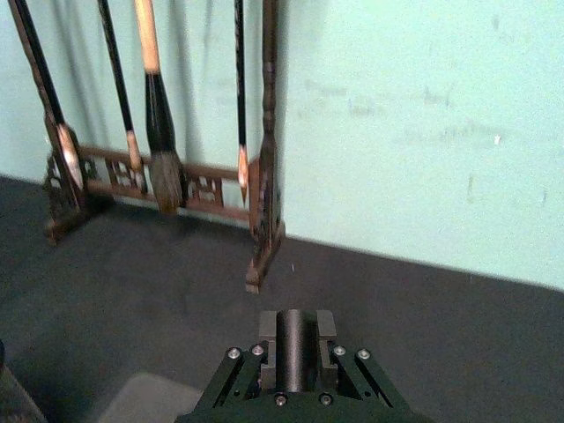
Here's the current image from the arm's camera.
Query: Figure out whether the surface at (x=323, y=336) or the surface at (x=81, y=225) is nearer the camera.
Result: the surface at (x=323, y=336)
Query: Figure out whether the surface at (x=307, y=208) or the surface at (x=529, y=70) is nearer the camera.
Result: the surface at (x=529, y=70)
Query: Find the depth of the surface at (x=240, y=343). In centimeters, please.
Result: 29.9 cm
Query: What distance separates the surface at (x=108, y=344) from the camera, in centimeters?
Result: 29.7 cm
